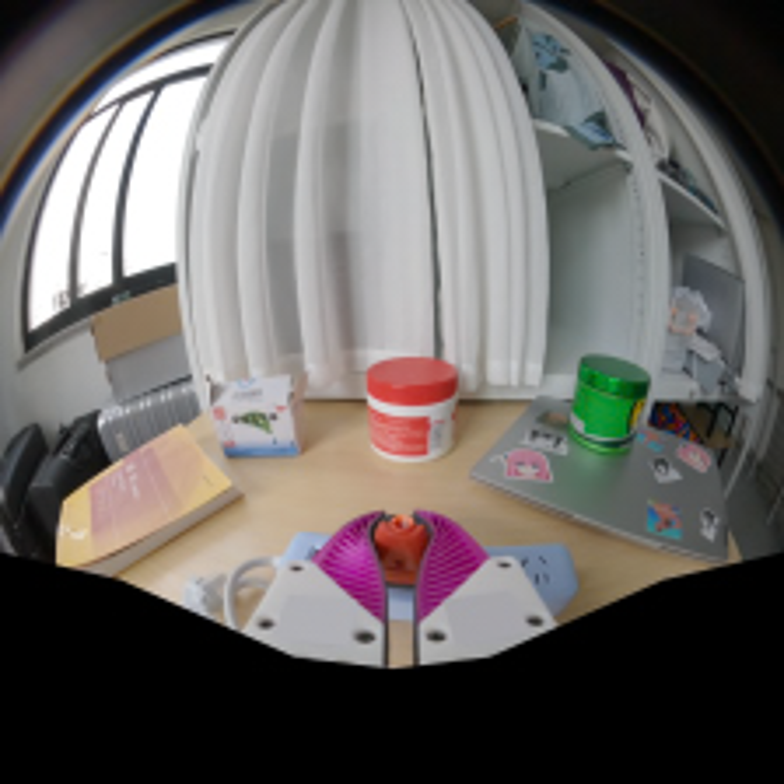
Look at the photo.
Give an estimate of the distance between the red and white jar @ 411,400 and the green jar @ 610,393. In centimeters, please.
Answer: 20.3
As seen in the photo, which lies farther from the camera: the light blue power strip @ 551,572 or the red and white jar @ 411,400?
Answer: red and white jar
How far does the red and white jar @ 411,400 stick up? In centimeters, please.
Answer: 8.8
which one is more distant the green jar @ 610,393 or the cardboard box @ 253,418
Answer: cardboard box
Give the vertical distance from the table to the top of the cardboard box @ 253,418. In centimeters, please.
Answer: 8.4
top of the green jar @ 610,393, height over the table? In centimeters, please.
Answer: 10.1
